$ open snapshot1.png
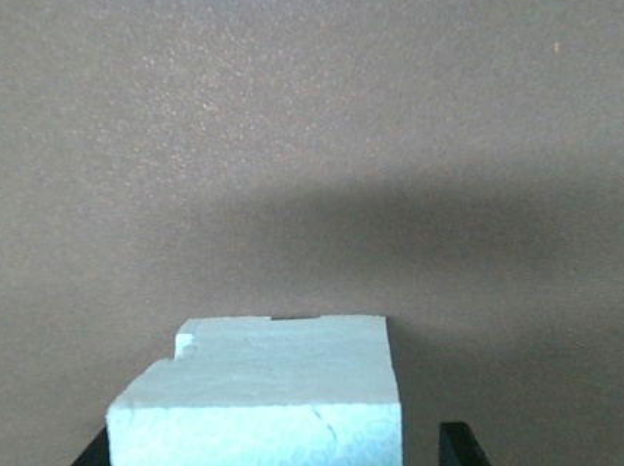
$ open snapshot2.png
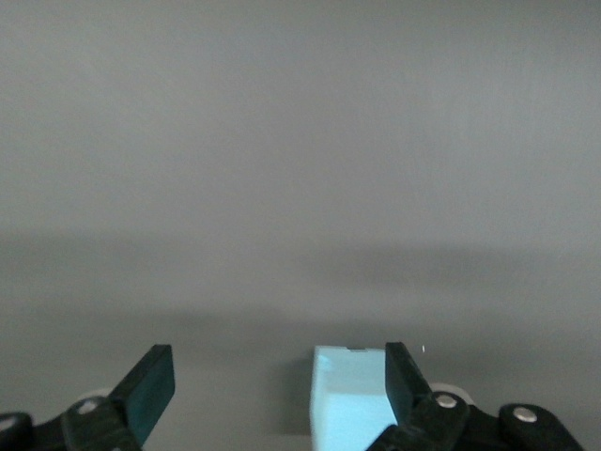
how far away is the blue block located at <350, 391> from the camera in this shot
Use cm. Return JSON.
{"result_cm": 24.5}
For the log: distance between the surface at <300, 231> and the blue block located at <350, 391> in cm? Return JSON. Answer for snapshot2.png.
{"result_cm": 11.4}
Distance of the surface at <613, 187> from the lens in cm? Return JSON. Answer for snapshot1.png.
{"result_cm": 15.2}
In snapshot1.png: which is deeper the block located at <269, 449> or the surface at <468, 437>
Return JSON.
{"result": "surface at <468, 437>"}
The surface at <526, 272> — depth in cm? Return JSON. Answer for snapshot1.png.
{"result_cm": 15.6}
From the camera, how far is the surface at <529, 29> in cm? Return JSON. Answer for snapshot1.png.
{"result_cm": 14.9}
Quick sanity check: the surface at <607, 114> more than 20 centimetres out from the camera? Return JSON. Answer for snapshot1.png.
{"result": false}
